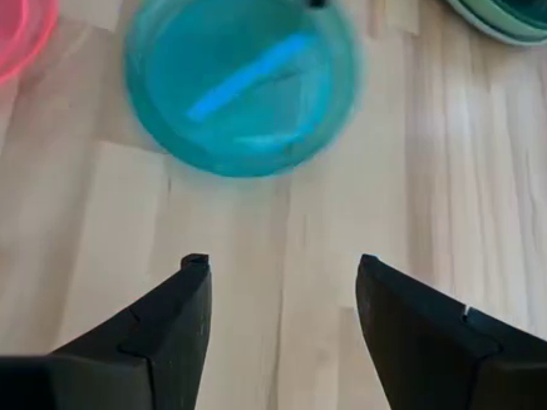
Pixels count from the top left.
Comparing pixel (517, 216) and pixel (335, 208), the smaller distance from the camera belongs to pixel (335, 208).
The z-distance from the camera to pixel (478, 1) is 406 millimeters.
Relative to the camera, pixel (308, 147) sits at a depth of 311 millimeters.
Along the camera's viewing axis, pixel (444, 103) is 396 millimeters out.
Seen from the camera, of pixel (235, 245) and pixel (316, 72) the further one is pixel (316, 72).
The vector from pixel (478, 1) to pixel (335, 208) has a length of 273 millimeters.
